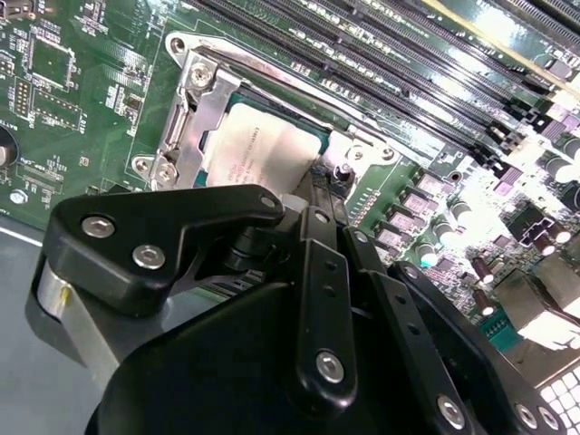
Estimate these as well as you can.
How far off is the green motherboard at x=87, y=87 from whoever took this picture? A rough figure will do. ~15 cm
